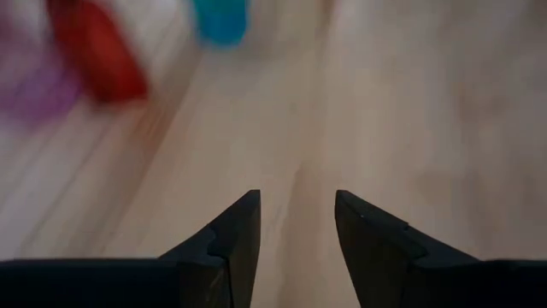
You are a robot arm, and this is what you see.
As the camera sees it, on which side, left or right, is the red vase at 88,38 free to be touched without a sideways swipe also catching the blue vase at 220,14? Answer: left
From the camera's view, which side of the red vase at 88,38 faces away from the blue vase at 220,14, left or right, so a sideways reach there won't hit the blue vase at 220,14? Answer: left
